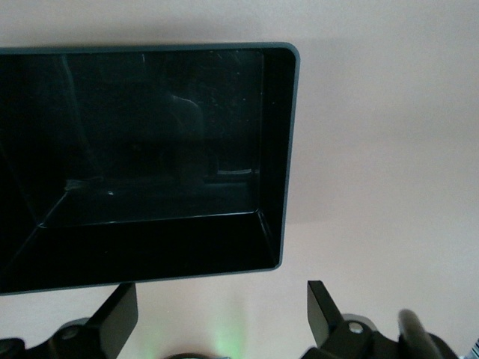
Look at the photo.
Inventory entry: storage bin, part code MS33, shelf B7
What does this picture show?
It shows a robot gripper's view of a dark, empty-looking open bin on a pale surface.
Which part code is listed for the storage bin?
MS33
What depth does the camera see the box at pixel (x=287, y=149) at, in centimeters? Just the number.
26.3
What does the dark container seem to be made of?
Probably plastic
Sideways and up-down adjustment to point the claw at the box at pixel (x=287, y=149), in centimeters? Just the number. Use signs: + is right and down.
5.4, -7.6
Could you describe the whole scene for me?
A dark, open rectangular bin sits on a pale, plain surface, cut off by the left edge of the view. Two black gripper fingers reach in from the bottom, and there is a faint green glow on the surface between them. The bin looks empty, with some scuffs and reflections inside it.
